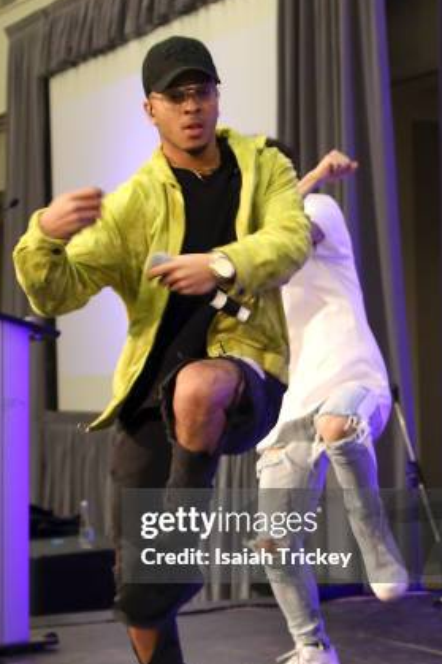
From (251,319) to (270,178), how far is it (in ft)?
0.97

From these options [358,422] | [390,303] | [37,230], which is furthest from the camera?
[390,303]

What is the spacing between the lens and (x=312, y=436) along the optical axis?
3643 mm

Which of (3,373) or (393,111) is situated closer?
(3,373)

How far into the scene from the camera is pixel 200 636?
4580mm

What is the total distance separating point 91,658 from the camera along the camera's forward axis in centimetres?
424

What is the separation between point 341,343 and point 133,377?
1.11 m

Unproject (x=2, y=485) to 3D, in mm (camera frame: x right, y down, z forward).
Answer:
(-675, 475, 4234)

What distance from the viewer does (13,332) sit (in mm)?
4354

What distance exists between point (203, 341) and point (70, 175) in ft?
19.7

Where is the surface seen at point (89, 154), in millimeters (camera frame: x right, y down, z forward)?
(-782, -1055, 8219)

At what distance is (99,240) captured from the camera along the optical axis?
8.69 feet

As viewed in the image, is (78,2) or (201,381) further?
(78,2)

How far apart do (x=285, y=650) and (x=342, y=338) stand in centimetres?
118

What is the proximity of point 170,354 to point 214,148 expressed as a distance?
42cm

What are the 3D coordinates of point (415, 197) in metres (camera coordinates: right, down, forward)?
(1.08, -0.75, 7.69)

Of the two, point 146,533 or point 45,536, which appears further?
point 45,536

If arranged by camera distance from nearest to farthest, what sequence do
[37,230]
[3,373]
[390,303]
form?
1. [37,230]
2. [3,373]
3. [390,303]

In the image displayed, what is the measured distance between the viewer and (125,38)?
310 inches

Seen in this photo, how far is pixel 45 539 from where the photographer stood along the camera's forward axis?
6.09m

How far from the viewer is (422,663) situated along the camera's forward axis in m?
4.00

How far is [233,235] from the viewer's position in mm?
2703

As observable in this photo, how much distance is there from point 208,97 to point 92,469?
18.7 ft
